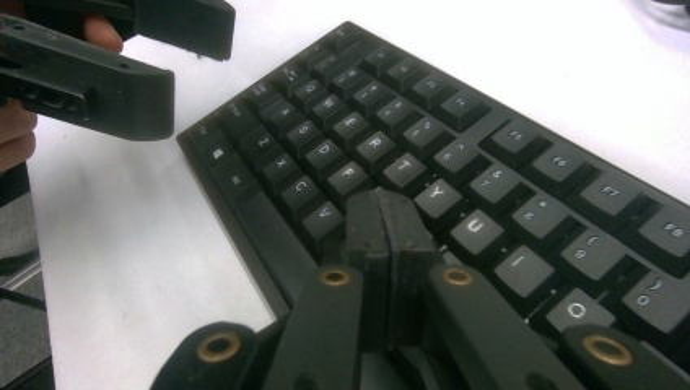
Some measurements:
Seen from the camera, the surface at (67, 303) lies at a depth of 17.2 centimetres.
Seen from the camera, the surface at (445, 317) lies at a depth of 6.1 centimetres.
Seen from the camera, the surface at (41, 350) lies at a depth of 92.2 centimetres.
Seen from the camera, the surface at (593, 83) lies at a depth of 17.4 centimetres.
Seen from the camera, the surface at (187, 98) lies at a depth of 24.7 centimetres.
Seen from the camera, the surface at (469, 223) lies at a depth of 12.3 centimetres.
